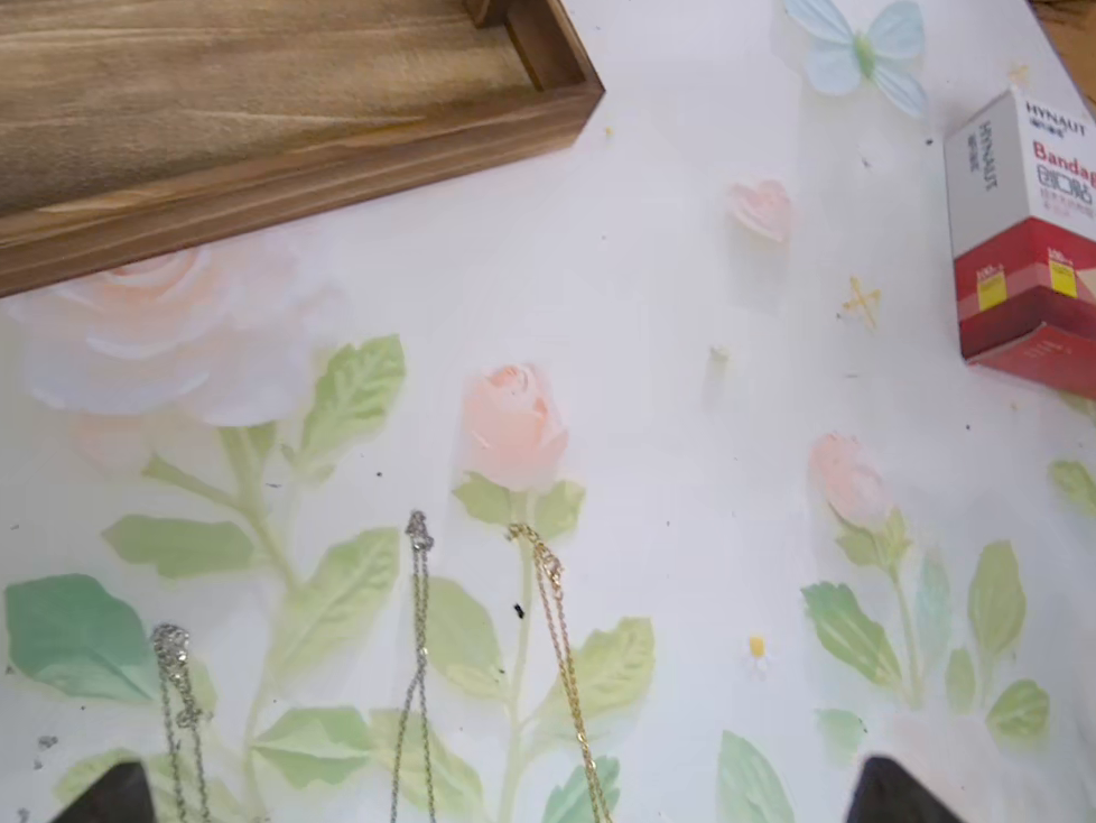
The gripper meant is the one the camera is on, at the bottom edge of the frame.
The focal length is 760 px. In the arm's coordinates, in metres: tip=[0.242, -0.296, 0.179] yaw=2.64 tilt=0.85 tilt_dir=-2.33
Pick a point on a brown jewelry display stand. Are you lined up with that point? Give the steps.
Brown jewelry display stand: at (135, 42)
Going straight down, the gripper lands at: (364, 723)
Error right in the picture ≈ -0.107 m
Error up in the picture ≈ 0.237 m
Picture right, in the arm's axes = (cos(yaw), sin(yaw)) = (cos(2.64), sin(2.64)) = (-0.877, 0.481)
Picture up, in the arm's axes = (-sin(yaw), cos(yaw)) = (-0.481, -0.877)
Move = error right * picture right + error up * picture up = -0.107 * (-0.877, 0.481) + 0.237 * (-0.481, -0.877) = (-0.020, -0.259) m
New position = tip + move = (0.242, -0.296) + (-0.020, -0.259) = (0.222, -0.555) m
Length of the move = sqrt((-0.020)^2 + (-0.259)^2) = 0.260 m
Lined up (within 0.02 m)? 0.260 >= 0.02, so no
